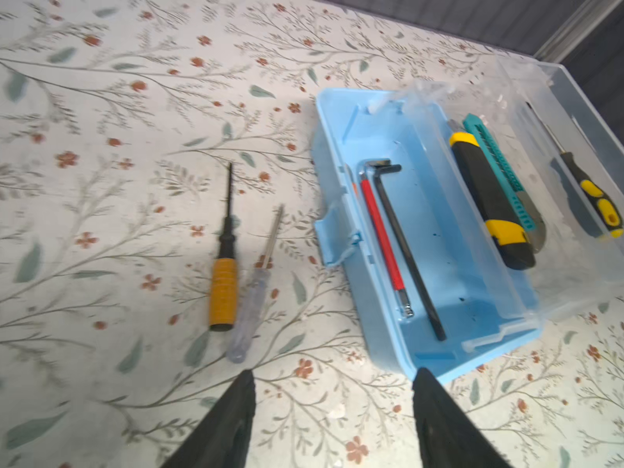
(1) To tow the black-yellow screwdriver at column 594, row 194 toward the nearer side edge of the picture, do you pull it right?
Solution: yes
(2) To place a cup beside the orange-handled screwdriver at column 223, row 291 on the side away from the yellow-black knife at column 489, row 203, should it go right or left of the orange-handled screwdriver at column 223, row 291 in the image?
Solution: left
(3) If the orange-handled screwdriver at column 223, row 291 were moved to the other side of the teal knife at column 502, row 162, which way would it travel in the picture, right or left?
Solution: right
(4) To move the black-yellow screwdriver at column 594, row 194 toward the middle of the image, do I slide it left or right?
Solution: left
